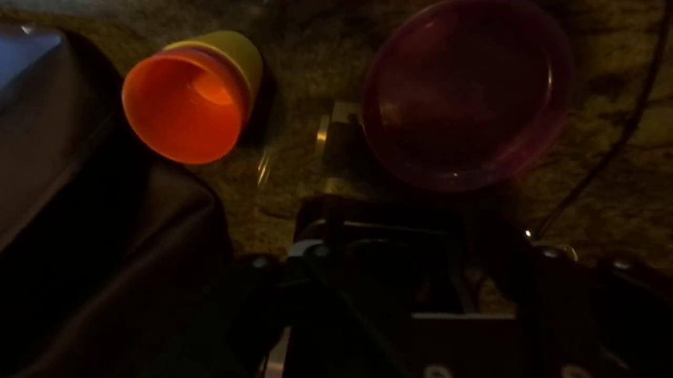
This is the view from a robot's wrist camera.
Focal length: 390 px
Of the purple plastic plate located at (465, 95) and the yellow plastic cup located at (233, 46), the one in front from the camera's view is the yellow plastic cup.
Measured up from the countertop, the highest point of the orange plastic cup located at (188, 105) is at 0.121 metres.
